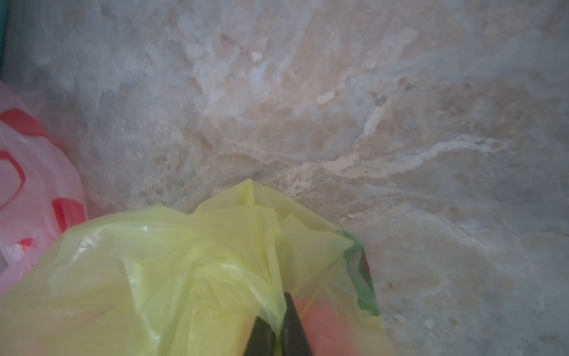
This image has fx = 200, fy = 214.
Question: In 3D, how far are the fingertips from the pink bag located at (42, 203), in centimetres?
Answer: 21.5

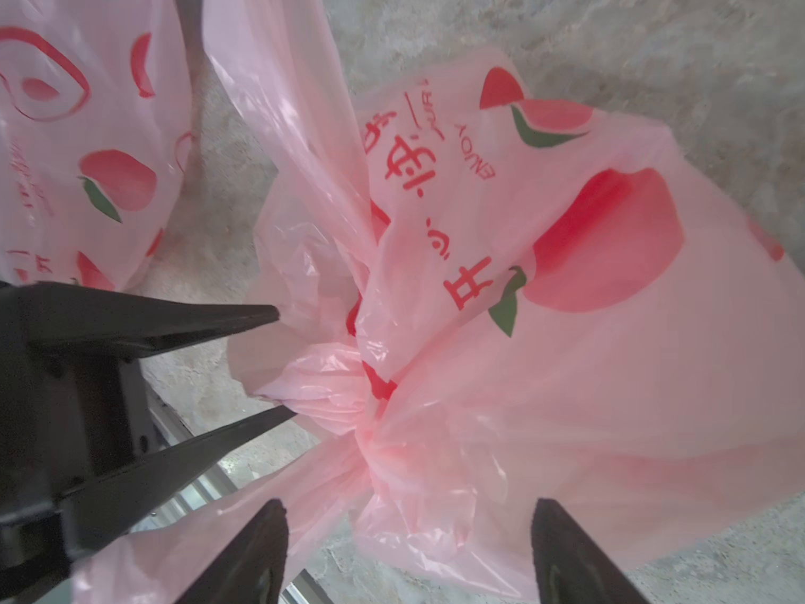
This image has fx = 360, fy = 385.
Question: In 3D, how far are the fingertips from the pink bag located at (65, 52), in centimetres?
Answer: 43.4

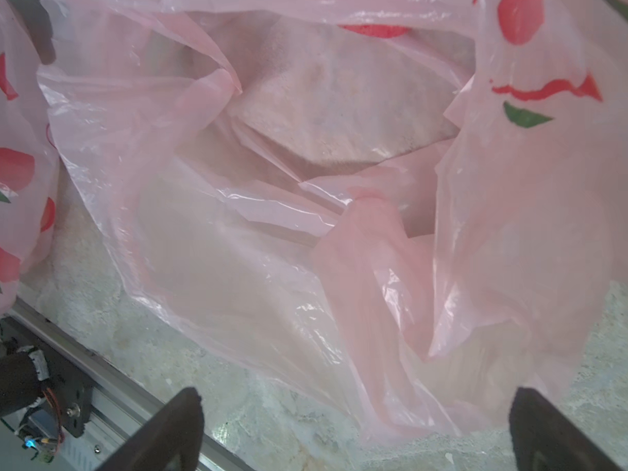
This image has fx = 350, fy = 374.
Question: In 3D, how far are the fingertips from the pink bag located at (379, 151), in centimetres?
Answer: 17.4

